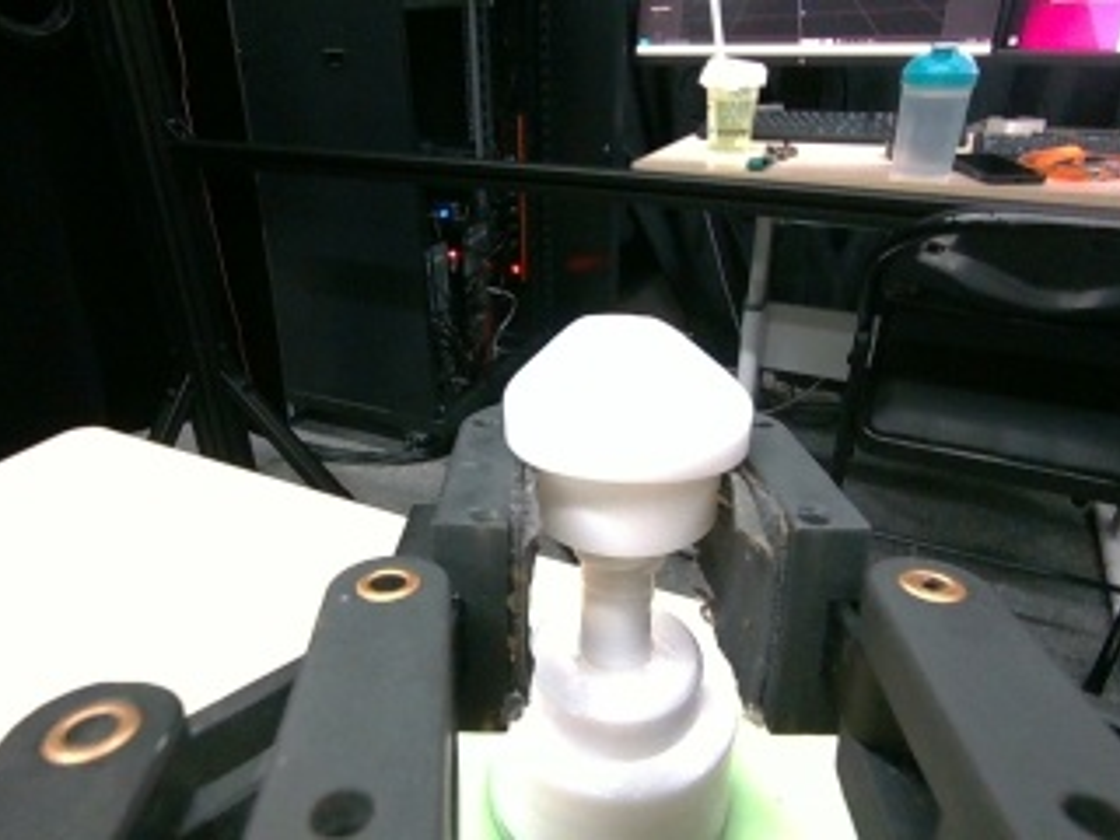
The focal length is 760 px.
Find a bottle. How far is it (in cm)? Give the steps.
Position in the image: (943, 75)
Edge pixels: (901, 104), (965, 122)
Apparent size = sqrt((965 - 901)^2 + (122 - 104)^2) = 66 px
Real size: about 8.2 cm
Distance from the camera = focal length * real size / apparent size = 760 * 8.2 / 66 = 94.4 cm
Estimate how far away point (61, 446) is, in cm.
63.4
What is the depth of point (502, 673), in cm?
7.9
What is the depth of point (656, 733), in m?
0.102
